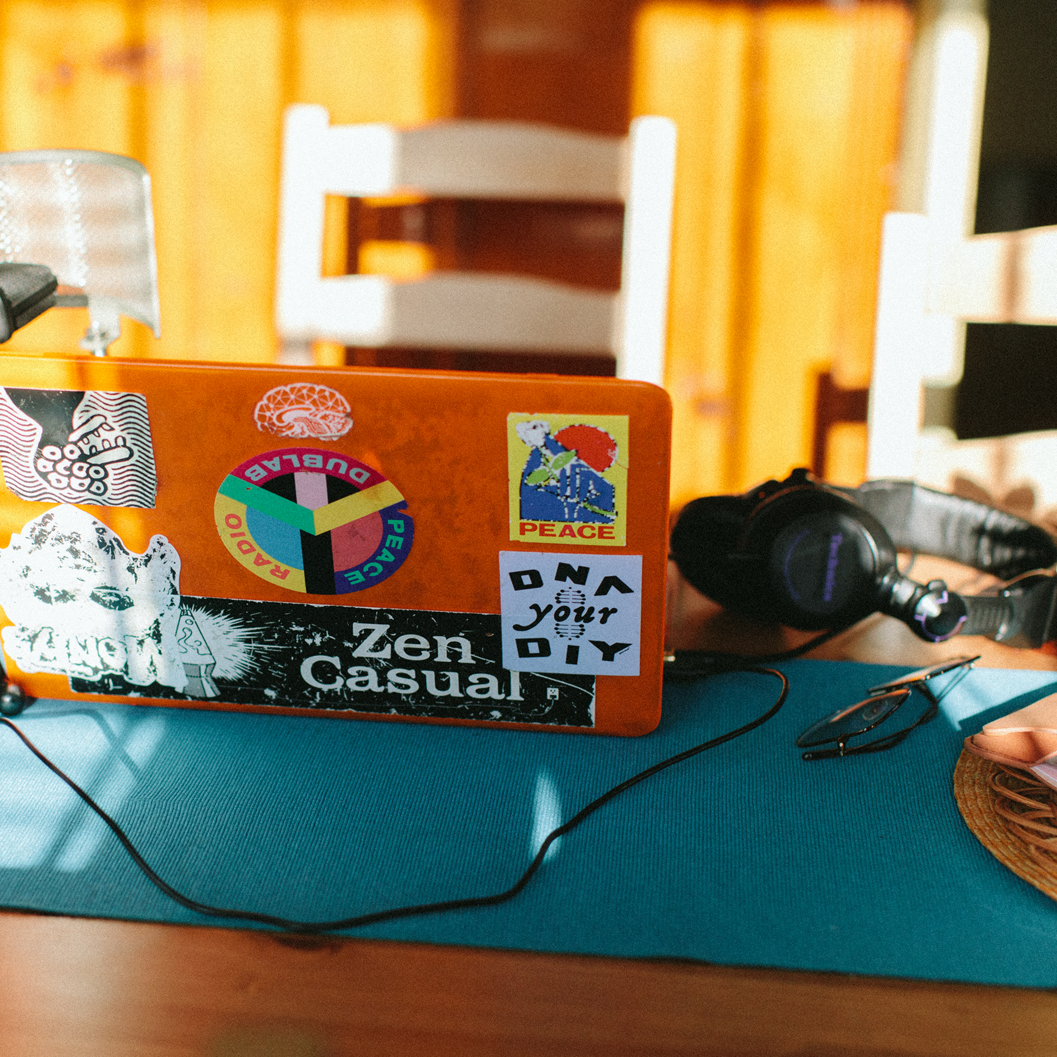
the laptop lid distance from viewpoint ... 65 cm
the eyeglasses range from camera ... 70 cm
camera depth of the black headphones ... 73 cm
viewer distance to the spot at x=133, y=422 ... 65 cm
